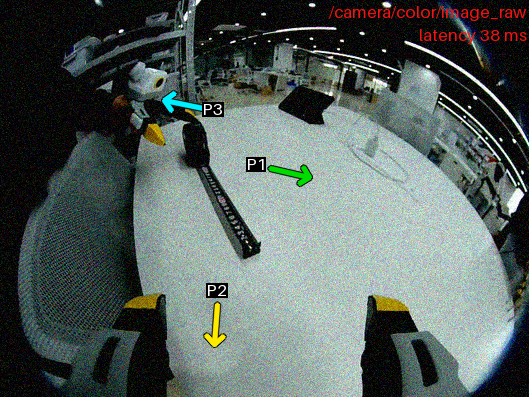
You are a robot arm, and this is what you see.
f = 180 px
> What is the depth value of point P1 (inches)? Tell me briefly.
The depth at point P1 is 12.9 inches.
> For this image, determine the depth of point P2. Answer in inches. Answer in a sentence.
The photo places point P2 at a depth of 5.5 inches.
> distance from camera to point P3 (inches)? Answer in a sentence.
In this image, the depth of point P3 is roughly 11.2 inches.
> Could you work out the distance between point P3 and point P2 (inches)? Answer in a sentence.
Taking depth into account, point P3 and point P2 are 17.4 inches apart.
